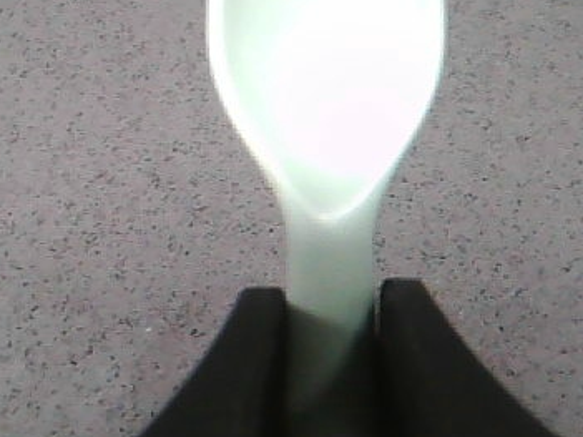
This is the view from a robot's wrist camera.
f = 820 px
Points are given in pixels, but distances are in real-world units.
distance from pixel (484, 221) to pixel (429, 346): 33.3 cm
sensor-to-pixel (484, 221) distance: 42.2 cm
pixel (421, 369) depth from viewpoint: 9.4 cm
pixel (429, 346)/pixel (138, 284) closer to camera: Pixel (429, 346)
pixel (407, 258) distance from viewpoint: 41.5 cm
